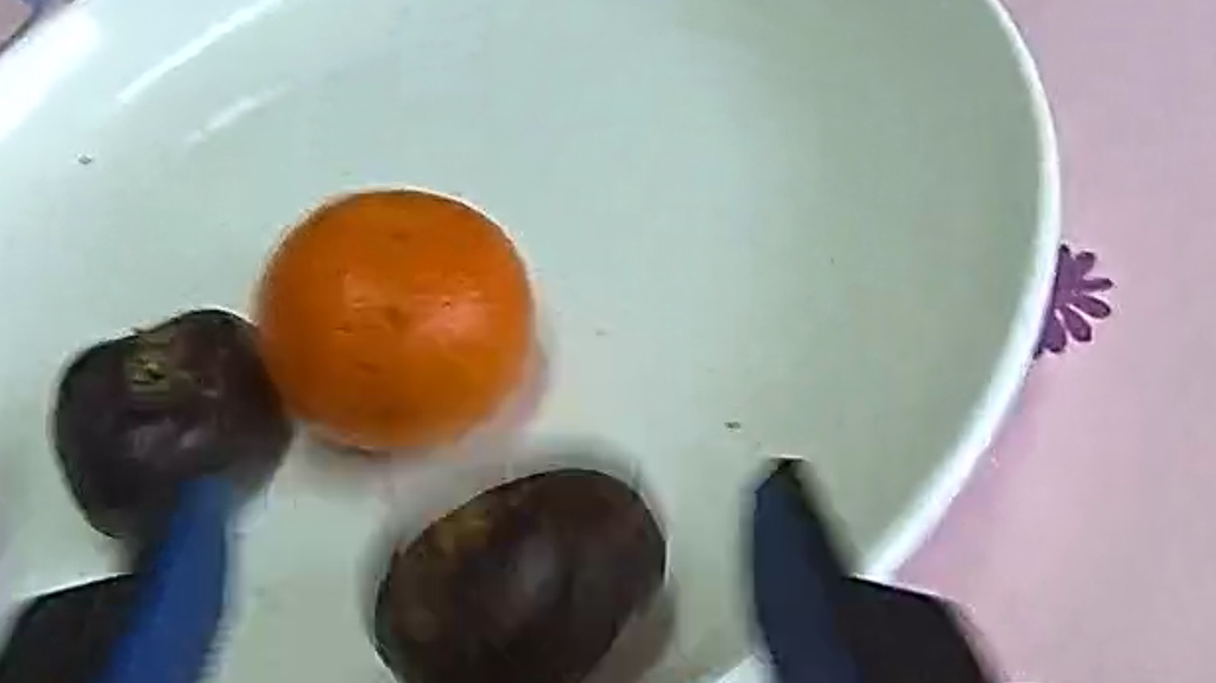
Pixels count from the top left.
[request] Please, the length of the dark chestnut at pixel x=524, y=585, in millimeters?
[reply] About 43 mm
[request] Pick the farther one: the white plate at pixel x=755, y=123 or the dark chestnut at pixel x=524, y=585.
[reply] The white plate
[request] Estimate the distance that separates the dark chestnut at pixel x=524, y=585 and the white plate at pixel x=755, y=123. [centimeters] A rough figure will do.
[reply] About 12 cm
